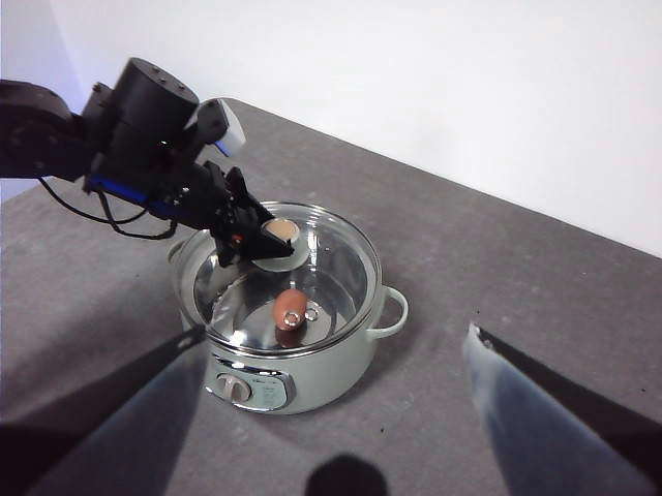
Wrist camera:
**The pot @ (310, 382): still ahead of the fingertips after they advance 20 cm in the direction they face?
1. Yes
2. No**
1. Yes

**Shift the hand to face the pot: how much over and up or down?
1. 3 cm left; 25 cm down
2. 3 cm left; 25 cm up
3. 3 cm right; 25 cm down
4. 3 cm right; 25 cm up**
1. 3 cm left; 25 cm down

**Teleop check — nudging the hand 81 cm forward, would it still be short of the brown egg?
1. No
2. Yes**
1. No

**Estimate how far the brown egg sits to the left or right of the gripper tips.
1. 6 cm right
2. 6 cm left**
2. 6 cm left

